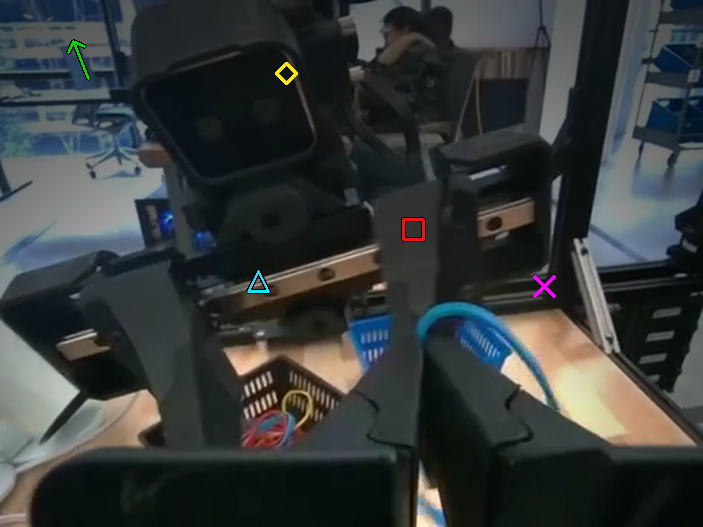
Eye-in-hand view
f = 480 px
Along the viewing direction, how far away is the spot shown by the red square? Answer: Approx. 13.9 cm.
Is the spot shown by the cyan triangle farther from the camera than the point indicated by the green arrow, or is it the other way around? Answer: The point indicated by the green arrow.
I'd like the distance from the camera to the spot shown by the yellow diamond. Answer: Approx. 14.0 cm.
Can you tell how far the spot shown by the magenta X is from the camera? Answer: Approx. 67.0 cm.
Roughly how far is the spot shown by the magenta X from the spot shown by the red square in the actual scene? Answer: Approx. 59.3 cm.
